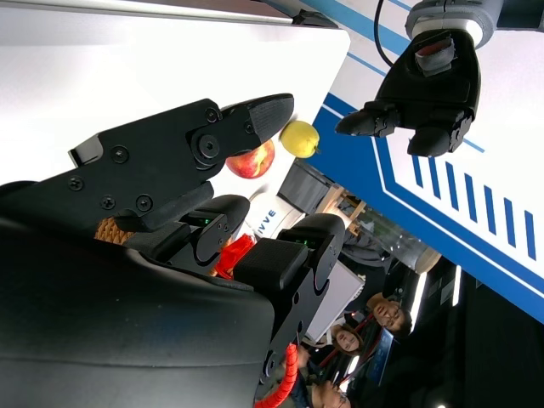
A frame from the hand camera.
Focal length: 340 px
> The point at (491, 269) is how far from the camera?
112.3 centimetres
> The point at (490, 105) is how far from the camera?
94.4 centimetres
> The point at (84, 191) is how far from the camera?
6.4 centimetres
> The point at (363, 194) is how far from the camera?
125.4 centimetres
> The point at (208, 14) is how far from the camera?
27.7 centimetres
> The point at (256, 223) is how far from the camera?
61.5 centimetres
